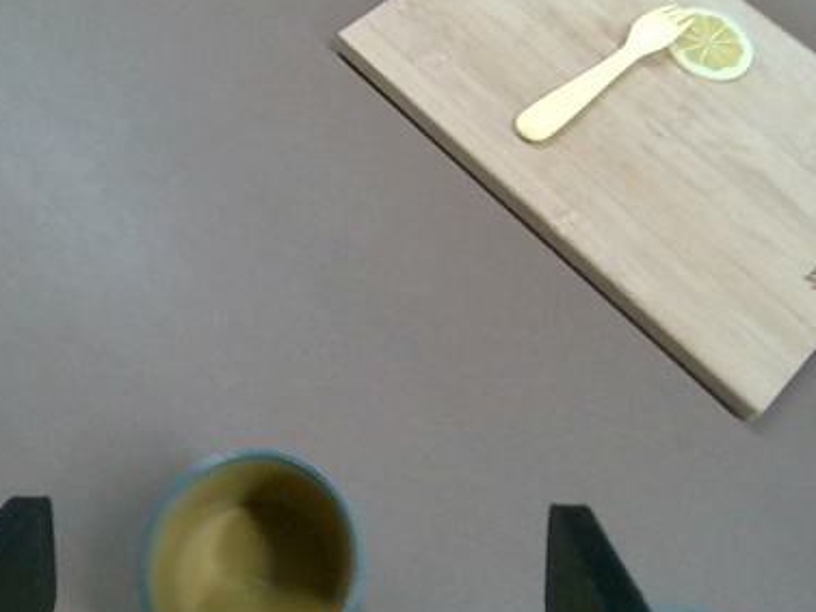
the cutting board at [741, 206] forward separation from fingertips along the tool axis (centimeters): 34
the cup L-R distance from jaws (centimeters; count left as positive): 4
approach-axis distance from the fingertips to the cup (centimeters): 22
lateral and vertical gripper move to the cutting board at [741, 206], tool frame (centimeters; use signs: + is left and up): (-24, 5)
